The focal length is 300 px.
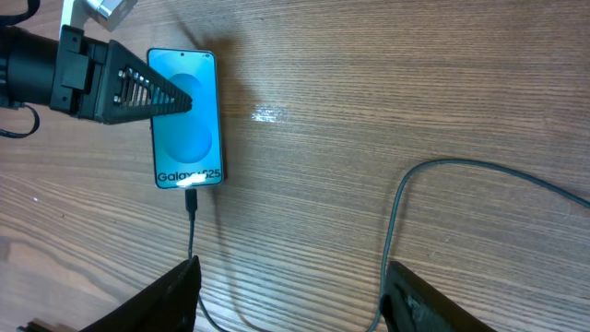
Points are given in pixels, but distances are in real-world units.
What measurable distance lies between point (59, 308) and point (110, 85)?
1.343 feet

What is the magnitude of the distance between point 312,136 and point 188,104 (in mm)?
124

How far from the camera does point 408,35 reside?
0.261m

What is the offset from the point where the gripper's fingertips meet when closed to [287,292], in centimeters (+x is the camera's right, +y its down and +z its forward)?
(-0.5, 9.8, 21.5)

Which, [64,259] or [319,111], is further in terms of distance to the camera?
[64,259]

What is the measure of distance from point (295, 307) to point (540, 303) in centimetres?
20.9

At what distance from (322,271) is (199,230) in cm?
15.0

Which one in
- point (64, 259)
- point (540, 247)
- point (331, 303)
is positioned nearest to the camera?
point (540, 247)

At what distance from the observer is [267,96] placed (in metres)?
0.311

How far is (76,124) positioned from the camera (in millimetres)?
418

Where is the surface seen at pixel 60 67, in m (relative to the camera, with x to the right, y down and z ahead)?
(-0.170, -0.072, 0.218)

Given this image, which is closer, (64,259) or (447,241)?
(447,241)

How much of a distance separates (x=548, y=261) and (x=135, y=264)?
43.7 centimetres

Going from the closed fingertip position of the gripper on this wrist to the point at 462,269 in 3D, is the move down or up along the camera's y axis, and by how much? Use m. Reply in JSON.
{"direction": "down", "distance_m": 0.054}

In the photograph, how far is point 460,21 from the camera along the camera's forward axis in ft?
0.809

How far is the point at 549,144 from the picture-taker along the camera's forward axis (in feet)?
0.746

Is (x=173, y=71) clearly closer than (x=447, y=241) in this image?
No

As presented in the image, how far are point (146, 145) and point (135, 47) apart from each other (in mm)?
124

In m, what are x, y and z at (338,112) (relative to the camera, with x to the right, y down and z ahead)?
(0.044, -0.049, 0.285)

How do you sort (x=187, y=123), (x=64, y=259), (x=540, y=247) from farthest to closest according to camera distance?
(x=64, y=259), (x=187, y=123), (x=540, y=247)

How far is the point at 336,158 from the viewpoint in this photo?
0.943 ft

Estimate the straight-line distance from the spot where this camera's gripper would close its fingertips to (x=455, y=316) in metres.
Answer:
0.048

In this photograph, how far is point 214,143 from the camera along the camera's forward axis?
32.3cm

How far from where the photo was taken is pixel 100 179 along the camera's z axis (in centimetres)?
40.5

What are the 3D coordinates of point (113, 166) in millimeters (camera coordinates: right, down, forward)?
(-237, 2, 394)

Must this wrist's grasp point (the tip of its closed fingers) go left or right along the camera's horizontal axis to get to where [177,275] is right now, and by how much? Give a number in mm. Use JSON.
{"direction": "left", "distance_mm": 30}

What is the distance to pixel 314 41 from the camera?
11.46 inches
